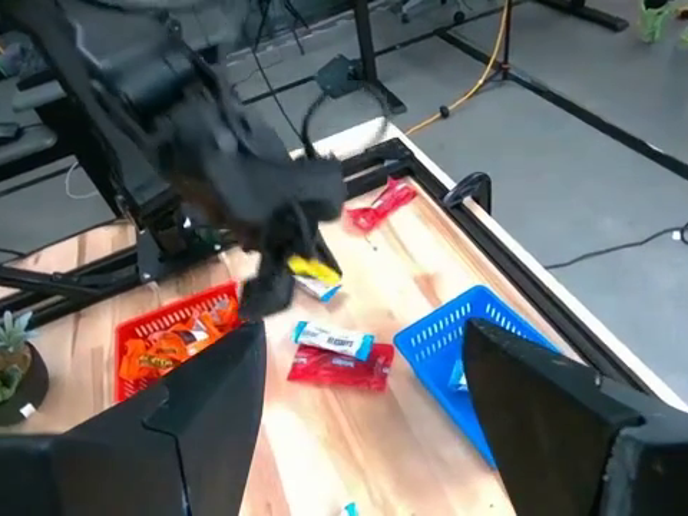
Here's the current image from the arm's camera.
Report the depth difference of the spot at <664, 27> with respect to the spot at <486, 165>.
Answer:
roughly 0.53 metres
Give the depth of the spot at <68, 215> relative to the camera.
Answer:
roughly 2.38 metres
Work out how far the spot at <5, 212> is from the spot at <664, 27>.
Answer:
roughly 3.80 metres
Guess how far the spot at <538, 394> is from the lens.
Answer:
roughly 0.08 metres
distance the spot at <488, 343> and the spot at <178, 148>
Answer:
roughly 0.28 metres
How far away does the spot at <488, 343> sit from the point where this was shot?
Answer:
roughly 0.09 metres
Tell me which of the spot at <178, 148> and the spot at <5, 212> sits nearer to the lens.
Answer:
the spot at <178, 148>
What's the distance between the spot at <68, 215> and the spot at <538, 394>?
Answer:
roughly 2.75 metres
